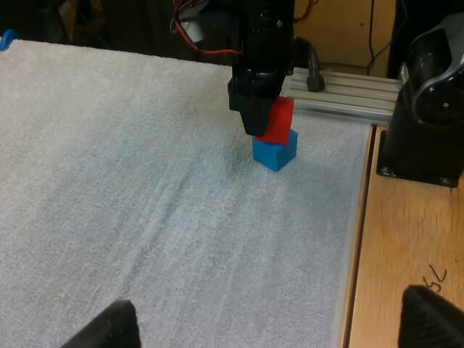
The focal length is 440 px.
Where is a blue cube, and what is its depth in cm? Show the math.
Pixel: (274, 156)
Opposite edges: (254, 156), (296, 148)
Span in pixels = √((296 − 254)² + (156 − 148)²) = 43 px
Real span ≈ 5.1 cm
Depth = focal length × real span / span in pixels = 440 × 5.1 / 43 = 52.2 cm
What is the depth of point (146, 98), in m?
0.621
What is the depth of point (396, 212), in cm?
48.3
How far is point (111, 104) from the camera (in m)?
0.619
